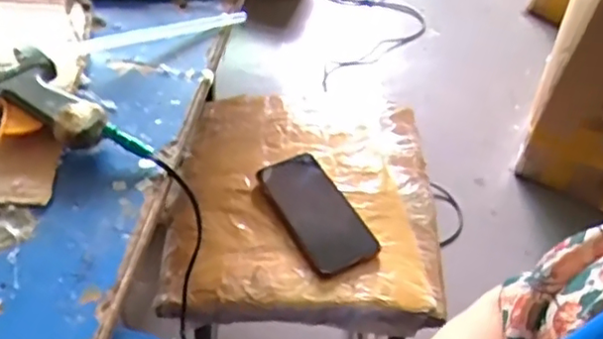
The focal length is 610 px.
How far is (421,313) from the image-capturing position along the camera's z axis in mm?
644

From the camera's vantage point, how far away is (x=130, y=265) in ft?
1.34

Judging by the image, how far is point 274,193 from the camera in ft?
2.43

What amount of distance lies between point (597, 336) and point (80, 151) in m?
0.37

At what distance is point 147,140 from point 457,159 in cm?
116.9

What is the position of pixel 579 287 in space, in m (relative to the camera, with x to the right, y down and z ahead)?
(0.135, 0.057, 0.296)

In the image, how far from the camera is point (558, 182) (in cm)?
137.8

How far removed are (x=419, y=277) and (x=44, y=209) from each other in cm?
40.5

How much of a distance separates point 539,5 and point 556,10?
0.08 meters

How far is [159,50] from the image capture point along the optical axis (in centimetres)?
56.4

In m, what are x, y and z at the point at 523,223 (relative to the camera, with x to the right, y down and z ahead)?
(0.476, 0.116, 1.314)

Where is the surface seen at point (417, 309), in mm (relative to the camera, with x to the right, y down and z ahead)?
(122, 148, 645)

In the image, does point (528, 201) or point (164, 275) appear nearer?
point (164, 275)

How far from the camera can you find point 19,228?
16.25 inches

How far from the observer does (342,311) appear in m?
0.65

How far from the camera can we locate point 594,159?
4.123 ft

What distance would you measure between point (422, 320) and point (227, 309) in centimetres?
20.7

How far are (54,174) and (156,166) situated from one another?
0.238ft

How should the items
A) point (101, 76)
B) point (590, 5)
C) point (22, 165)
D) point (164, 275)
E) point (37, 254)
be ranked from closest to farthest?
point (37, 254)
point (22, 165)
point (101, 76)
point (164, 275)
point (590, 5)

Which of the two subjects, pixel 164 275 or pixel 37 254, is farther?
pixel 164 275

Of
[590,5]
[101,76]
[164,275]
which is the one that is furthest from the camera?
[590,5]

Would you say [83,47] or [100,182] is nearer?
[100,182]

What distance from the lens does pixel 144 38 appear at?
585mm
